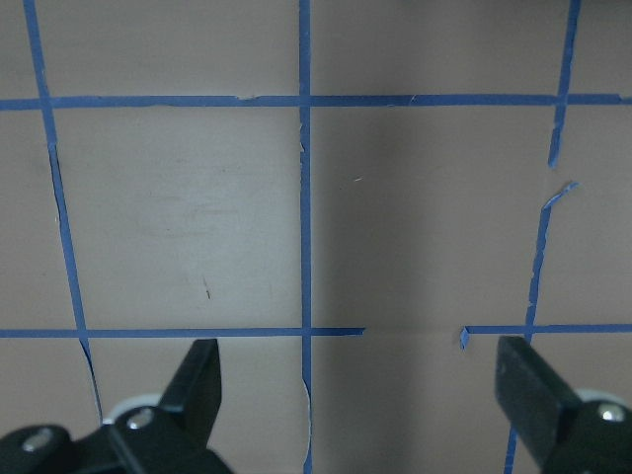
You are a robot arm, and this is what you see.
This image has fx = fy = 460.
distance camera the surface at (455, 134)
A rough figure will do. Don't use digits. forty-three centimetres
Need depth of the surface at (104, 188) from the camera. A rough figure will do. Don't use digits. forty-five centimetres
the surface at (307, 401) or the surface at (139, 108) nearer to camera the surface at (139, 108)
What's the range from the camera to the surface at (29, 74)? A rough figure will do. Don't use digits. forty-one centimetres
